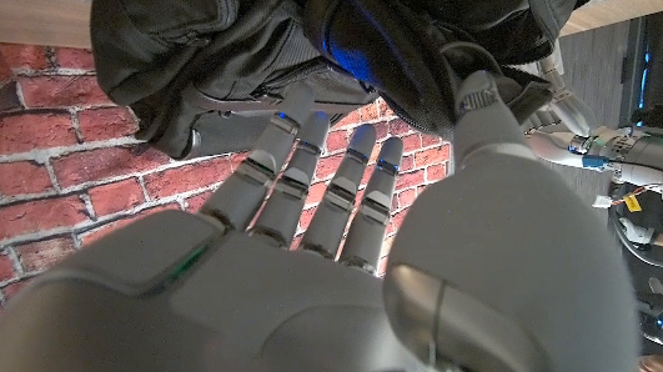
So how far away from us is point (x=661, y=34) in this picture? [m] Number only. 1.27
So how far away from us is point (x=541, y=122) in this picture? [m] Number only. 0.41
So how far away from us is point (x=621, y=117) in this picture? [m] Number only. 1.48
